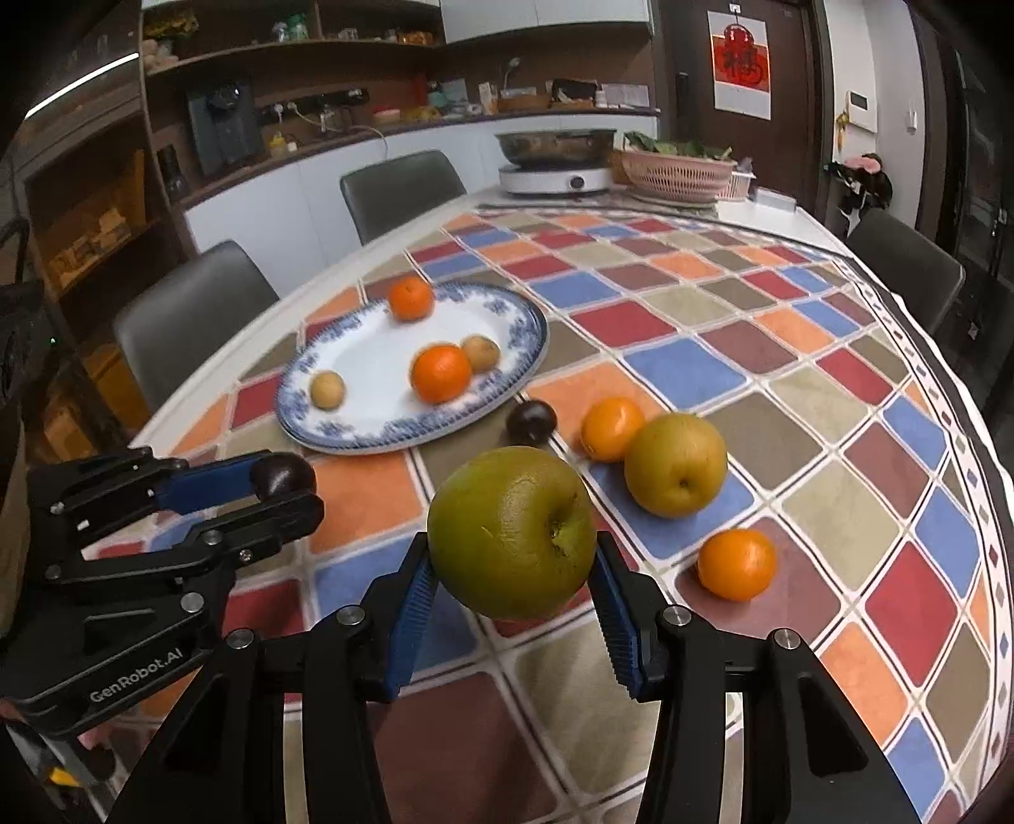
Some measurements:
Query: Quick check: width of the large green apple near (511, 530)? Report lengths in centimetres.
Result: 4.5 centimetres
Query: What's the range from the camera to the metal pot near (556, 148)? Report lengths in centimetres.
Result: 59.8 centimetres
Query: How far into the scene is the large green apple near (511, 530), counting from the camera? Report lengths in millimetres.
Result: 89 millimetres
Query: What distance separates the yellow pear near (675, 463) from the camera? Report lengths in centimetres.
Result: 15.0 centimetres
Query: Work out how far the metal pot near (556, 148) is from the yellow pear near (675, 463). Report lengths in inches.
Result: 28.4 inches
